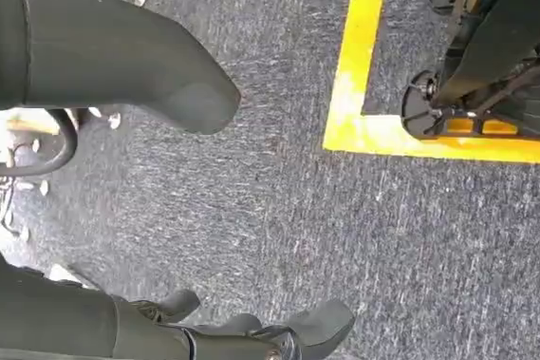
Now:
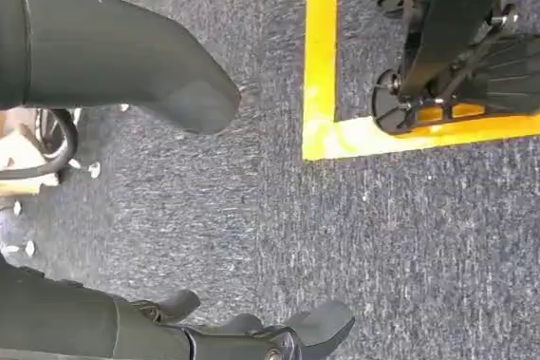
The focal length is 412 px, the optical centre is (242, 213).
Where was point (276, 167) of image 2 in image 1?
[295, 151]
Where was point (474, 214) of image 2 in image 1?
[484, 234]
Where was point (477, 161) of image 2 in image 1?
[499, 181]
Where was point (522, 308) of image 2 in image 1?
[513, 335]
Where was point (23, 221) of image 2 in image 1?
[40, 160]
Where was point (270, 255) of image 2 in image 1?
[275, 237]
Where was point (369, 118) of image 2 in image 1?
[397, 117]
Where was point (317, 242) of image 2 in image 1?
[323, 233]
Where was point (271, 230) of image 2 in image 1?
[280, 213]
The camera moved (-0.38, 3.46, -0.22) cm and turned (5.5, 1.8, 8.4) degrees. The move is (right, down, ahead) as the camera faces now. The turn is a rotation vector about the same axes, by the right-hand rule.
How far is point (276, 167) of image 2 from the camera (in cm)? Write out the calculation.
Same point in image 1: (295, 151)
Lens distortion: small
Corrected for the turn = (295, 151) rotated by (-5.5, -1.8, -8.4) degrees = (275, 185)
Parallax in y = 185 - 167 = 18 px
Pixels from centre = 185 - 213 = -28 px
Depth = (focal length · move down - pixels from centre · move ahead) / parallax = (412 · 3.46 - (-28) · (-0.22)) / 18 = (1425.52 - 6.16) / 18 = 1419.36 / 18 = 78.9 cm
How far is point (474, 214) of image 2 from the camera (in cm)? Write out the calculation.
Same point in image 1: (484, 234)
Lens distortion: small
Corrected for the turn = (484, 234) rotated by (-5.5, -1.8, -8.4) degrees = (471, 239)
Parallax in y = 239 - 214 = 25 px
Pixels from centre = 239 - 213 = 26 px
Depth = (focal length · move down - pixels from centre · move ahead) / parallax = (412 · 3.46 - 26 · (-0.22)) / 25 = (1425.52 - (-5.72)) / 25 = 1431.24 / 25 = 57.2 cm
